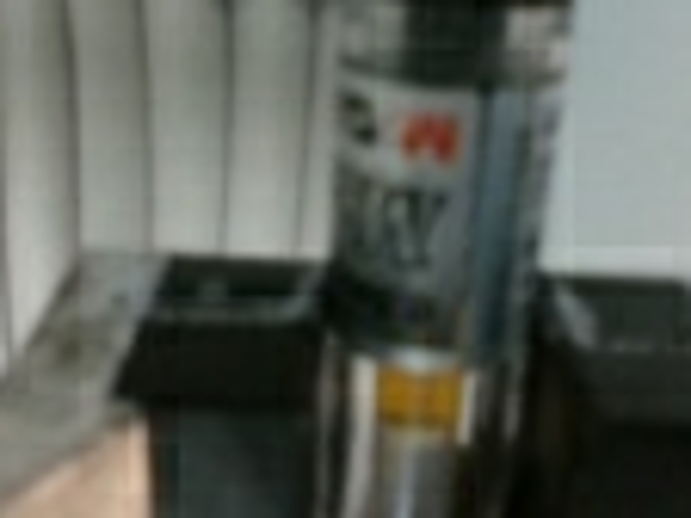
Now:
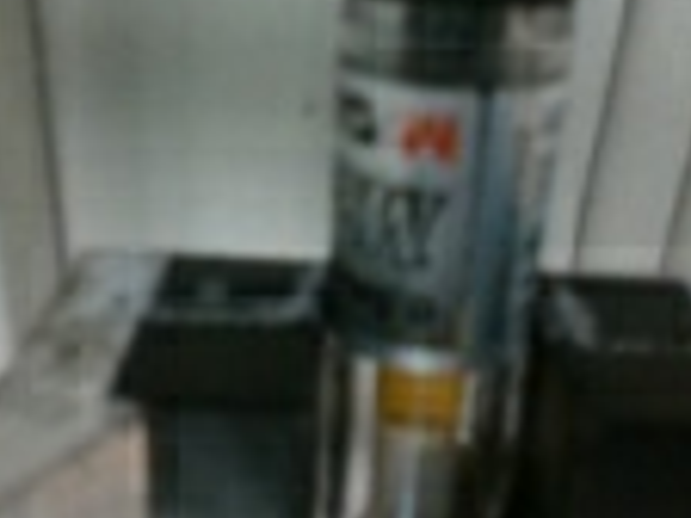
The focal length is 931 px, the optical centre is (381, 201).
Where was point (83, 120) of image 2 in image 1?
out of view
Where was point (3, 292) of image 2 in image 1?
out of view
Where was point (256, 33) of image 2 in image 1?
out of view
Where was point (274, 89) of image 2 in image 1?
out of view
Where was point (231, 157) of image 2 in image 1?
out of view
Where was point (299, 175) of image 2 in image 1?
out of view
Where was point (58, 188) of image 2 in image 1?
out of view
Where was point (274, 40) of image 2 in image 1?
out of view
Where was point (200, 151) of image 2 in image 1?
out of view
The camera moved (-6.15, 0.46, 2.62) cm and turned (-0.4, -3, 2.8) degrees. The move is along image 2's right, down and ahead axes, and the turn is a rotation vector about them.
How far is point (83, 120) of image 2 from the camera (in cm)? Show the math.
Match in image 1: out of view, so can't triangulate
Depth ~ 11.8 cm
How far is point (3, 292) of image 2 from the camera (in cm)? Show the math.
Match in image 1: out of view, so can't triangulate
Depth ~ 11.8 cm
